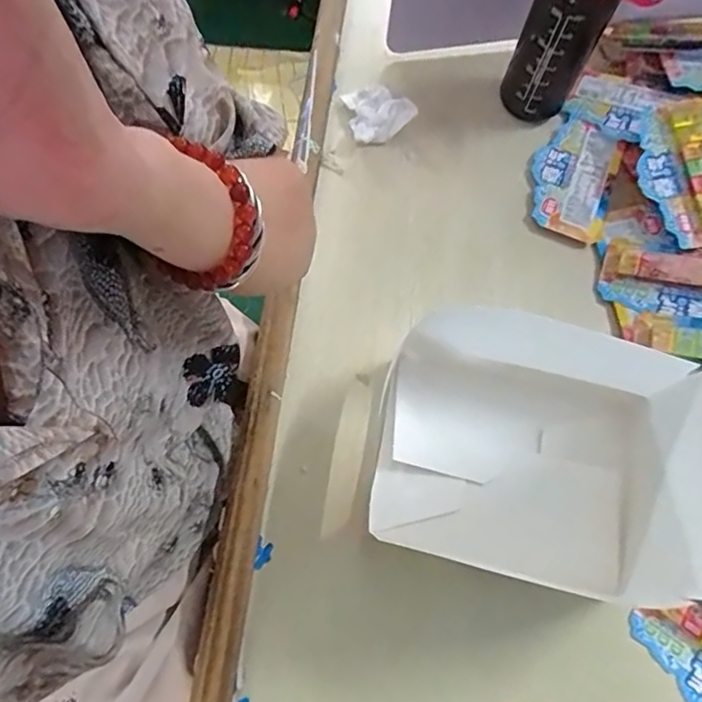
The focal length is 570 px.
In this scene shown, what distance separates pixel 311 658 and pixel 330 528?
0.299 ft

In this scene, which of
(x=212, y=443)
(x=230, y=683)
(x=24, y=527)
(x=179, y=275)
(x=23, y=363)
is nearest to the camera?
(x=23, y=363)

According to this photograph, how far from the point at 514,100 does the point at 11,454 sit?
1.854ft

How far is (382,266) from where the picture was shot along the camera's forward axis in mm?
535

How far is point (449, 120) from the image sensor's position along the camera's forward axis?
0.602m

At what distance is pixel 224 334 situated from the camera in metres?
0.373

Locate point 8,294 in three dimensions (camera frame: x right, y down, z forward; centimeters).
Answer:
(-11.2, -1.9, 18.5)

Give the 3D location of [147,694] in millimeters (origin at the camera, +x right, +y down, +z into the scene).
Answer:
(-154, 260, 429)

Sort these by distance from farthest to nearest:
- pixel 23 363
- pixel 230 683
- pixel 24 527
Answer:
pixel 230 683, pixel 24 527, pixel 23 363

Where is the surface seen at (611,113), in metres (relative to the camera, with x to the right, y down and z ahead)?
(0.268, -0.244, 0.581)

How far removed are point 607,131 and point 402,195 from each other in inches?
8.77

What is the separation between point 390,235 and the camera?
1.802 ft

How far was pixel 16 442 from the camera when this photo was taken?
19.4cm

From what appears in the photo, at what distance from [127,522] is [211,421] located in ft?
0.482

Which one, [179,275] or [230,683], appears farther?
[230,683]

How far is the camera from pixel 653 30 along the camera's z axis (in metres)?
0.598

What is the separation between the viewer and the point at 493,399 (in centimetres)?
47.4

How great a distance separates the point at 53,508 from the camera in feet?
0.772

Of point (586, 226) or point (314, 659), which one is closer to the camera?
point (314, 659)

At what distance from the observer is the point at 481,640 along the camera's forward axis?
416 mm

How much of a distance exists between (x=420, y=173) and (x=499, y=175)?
0.262ft

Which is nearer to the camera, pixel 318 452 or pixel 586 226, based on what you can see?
pixel 318 452

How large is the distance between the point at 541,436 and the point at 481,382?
0.213ft
